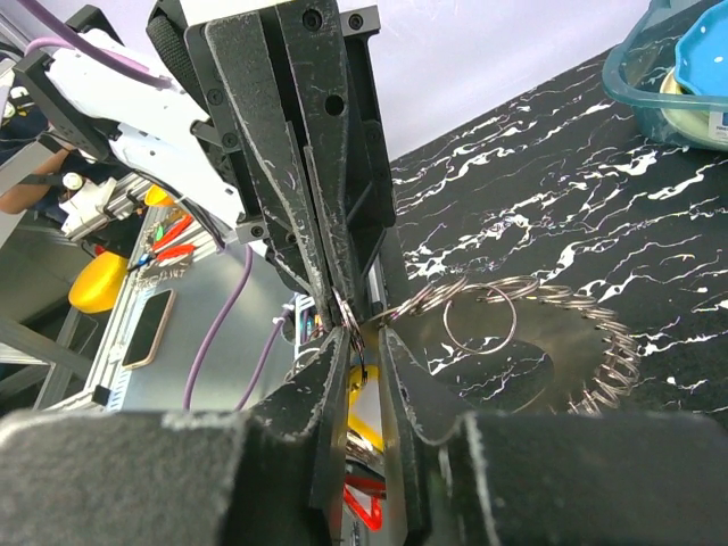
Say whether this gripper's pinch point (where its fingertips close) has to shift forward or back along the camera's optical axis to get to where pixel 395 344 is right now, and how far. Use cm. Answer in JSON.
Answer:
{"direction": "back", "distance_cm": 2.5}

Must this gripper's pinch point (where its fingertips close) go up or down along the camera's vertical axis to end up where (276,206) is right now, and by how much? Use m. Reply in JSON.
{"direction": "up", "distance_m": 0.050}

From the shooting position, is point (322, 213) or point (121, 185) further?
point (121, 185)

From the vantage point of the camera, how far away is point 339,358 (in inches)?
4.45

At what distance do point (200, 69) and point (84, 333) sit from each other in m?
2.737

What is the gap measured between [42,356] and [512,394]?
2393mm

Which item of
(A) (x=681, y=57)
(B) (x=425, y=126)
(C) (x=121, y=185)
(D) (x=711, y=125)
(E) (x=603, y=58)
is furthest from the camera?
(C) (x=121, y=185)

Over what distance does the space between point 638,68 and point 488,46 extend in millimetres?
232

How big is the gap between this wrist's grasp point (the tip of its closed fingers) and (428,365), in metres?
0.340

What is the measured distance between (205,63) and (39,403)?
2405 millimetres

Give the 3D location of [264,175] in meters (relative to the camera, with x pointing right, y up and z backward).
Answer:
(-0.044, 0.043, -0.189)

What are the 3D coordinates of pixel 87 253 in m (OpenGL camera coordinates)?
(-1.854, 0.163, -2.907)

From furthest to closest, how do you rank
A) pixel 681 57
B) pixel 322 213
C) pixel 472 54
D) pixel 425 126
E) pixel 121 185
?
pixel 121 185
pixel 425 126
pixel 472 54
pixel 681 57
pixel 322 213

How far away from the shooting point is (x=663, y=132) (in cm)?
47.9

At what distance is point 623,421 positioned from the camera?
0.110 feet

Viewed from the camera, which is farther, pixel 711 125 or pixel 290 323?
pixel 290 323

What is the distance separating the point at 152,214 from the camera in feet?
3.601

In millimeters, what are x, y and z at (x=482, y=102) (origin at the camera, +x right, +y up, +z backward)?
(179, 274, -695)

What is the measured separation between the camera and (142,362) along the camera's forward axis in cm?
72.7

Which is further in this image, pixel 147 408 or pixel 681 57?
pixel 147 408

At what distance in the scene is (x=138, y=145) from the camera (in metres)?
0.444

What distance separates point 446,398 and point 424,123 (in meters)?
0.708

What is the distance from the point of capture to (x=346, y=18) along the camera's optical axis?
0.178 m

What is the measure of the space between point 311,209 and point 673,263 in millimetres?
398

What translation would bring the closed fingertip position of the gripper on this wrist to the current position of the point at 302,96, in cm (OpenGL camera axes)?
(-2.3, 8.6, -1.4)

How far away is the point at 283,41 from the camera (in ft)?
0.547

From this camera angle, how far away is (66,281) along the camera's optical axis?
2.877m
